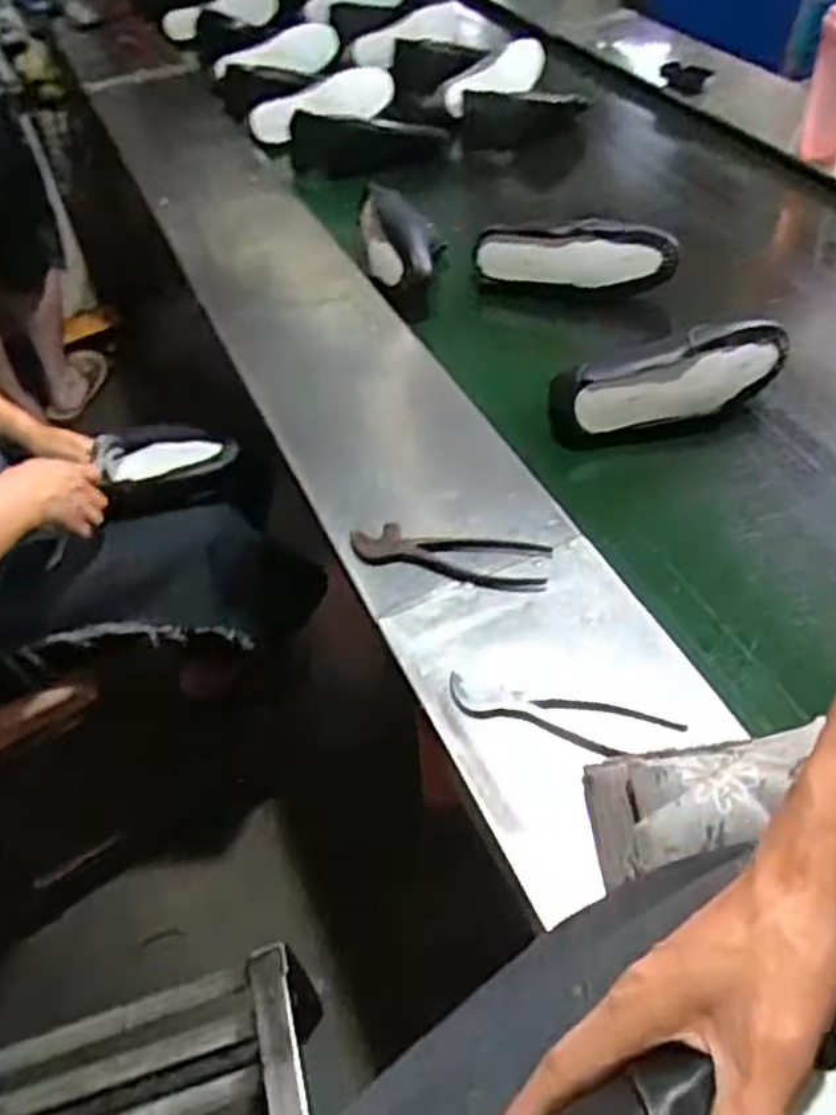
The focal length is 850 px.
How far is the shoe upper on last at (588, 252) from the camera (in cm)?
115.4
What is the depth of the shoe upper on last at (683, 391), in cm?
96.4
